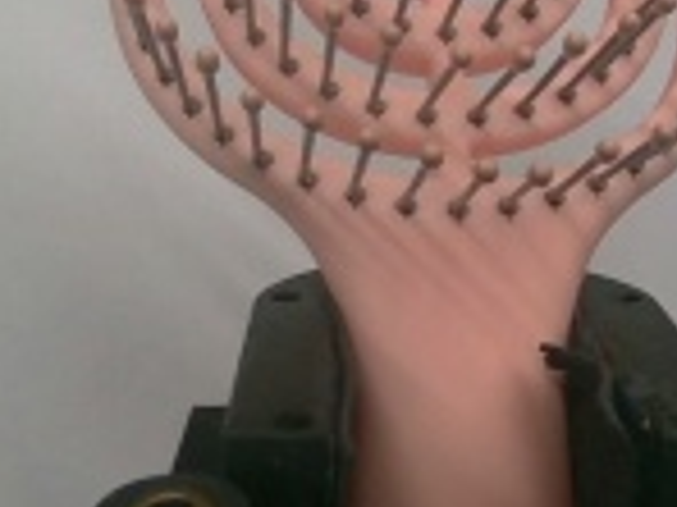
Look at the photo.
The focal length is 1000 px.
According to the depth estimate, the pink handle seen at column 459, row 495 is 3.4 inches from the camera.
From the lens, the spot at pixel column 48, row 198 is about 7.6 inches away.
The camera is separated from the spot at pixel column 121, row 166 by 7.9 inches.
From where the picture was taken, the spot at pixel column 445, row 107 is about 3.6 inches away.
